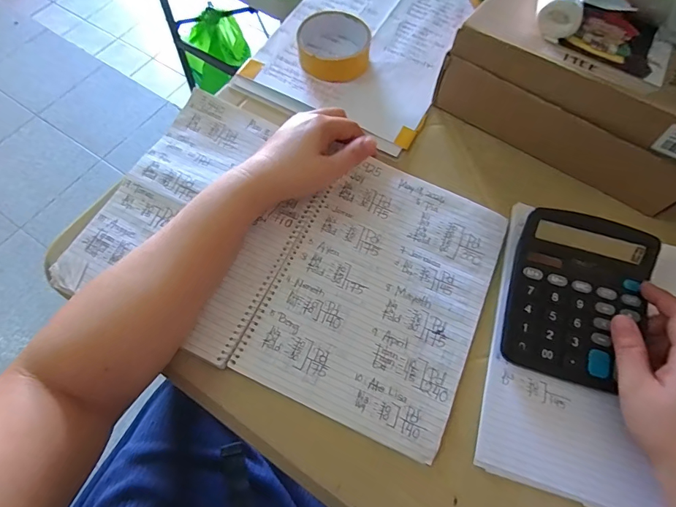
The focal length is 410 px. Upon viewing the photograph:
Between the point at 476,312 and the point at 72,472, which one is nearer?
the point at 72,472

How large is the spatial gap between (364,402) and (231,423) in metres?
0.11

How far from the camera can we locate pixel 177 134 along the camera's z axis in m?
0.44

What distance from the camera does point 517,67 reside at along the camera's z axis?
0.39 m

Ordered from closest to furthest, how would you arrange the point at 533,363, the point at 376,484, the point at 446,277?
1. the point at 376,484
2. the point at 533,363
3. the point at 446,277

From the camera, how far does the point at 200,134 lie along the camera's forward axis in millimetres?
442

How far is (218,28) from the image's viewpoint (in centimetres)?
113.9

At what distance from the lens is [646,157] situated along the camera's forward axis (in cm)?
38.6

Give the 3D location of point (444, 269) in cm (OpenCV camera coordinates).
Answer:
(10.2, 1.6, 39.2)

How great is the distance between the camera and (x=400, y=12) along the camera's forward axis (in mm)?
538

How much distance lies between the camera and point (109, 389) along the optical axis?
0.30 meters

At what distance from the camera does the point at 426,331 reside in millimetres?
368

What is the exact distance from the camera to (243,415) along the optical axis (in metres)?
0.33

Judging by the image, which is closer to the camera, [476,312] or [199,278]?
[199,278]

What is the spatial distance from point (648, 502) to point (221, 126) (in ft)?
1.66

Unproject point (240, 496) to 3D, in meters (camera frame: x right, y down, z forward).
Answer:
(-0.107, 0.266, 0.446)

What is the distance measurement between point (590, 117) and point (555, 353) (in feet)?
0.73

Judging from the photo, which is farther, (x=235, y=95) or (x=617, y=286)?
(x=235, y=95)

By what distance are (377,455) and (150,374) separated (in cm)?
19.3

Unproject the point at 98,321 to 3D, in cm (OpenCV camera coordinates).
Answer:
(-17.6, 4.9, 29.7)

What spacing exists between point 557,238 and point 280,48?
1.252 ft

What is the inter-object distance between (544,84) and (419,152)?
131 mm

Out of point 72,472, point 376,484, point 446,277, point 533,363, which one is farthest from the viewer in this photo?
point 446,277
